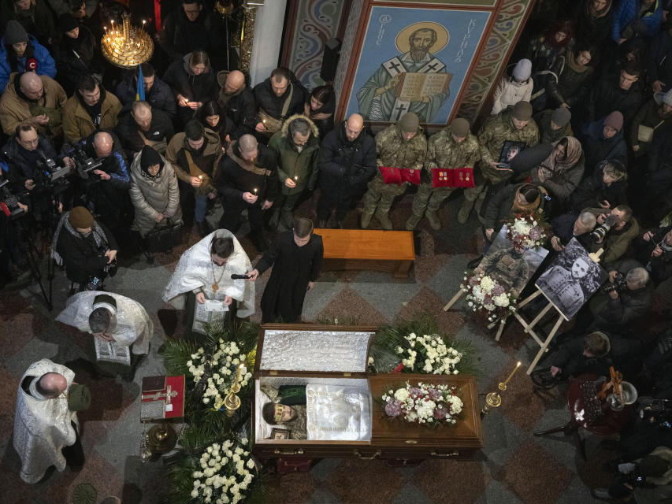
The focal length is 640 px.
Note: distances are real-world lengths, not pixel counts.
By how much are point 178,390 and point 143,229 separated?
8.21ft

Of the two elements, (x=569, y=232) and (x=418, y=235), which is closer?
(x=569, y=232)

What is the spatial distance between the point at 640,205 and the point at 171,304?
686 cm

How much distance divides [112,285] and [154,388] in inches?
90.4

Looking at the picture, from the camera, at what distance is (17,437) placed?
6.11 metres

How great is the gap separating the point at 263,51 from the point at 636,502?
23.1 ft

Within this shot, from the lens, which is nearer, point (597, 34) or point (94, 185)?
point (94, 185)

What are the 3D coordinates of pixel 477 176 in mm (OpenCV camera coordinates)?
(2036, -1091, 9170)

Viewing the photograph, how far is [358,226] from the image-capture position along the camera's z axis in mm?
9286

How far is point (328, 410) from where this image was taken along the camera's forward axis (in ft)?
21.2

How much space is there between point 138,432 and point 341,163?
3959 mm

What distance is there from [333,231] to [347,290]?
0.82m

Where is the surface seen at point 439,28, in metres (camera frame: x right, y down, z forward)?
(1.30, -2.81, 8.03)

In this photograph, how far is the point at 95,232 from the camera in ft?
22.6

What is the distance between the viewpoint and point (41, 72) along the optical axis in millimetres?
7978

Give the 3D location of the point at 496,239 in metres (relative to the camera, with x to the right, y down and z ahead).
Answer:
(1.95, -0.16, 7.74)

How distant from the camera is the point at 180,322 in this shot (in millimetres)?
7893

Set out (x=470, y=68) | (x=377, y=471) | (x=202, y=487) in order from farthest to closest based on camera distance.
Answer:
(x=470, y=68), (x=377, y=471), (x=202, y=487)

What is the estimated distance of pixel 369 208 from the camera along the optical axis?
8.99m

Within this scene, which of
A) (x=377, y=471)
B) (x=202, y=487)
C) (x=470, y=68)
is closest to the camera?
(x=202, y=487)

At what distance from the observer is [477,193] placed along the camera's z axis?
914 centimetres

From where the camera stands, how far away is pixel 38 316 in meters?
7.65

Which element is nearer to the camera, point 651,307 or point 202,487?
point 202,487
